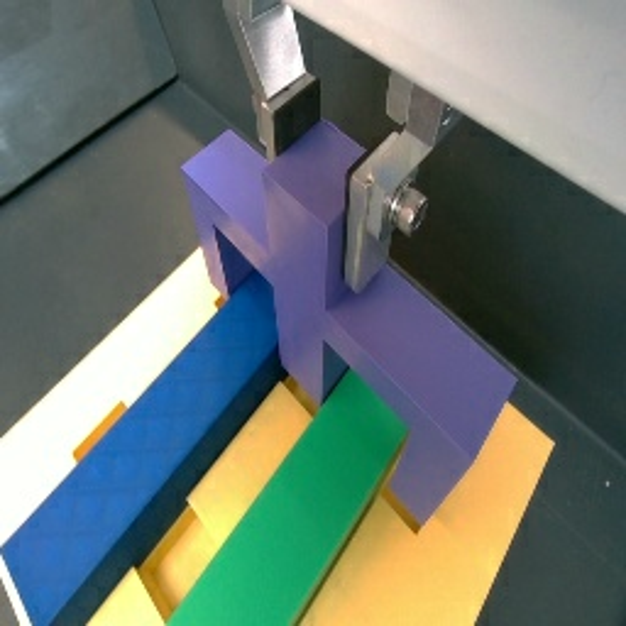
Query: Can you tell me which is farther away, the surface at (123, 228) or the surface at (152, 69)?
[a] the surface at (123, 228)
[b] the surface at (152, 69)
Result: [b] the surface at (152, 69)
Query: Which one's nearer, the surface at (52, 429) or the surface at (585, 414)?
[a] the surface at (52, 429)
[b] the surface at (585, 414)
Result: [a] the surface at (52, 429)
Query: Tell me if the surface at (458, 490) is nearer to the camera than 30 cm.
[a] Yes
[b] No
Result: [a] Yes
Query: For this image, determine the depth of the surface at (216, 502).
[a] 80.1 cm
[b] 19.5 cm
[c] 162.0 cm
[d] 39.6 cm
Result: [b] 19.5 cm
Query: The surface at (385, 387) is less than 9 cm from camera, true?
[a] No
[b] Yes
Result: [a] No
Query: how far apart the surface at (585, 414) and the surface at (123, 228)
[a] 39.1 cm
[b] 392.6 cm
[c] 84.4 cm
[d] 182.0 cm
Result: [a] 39.1 cm
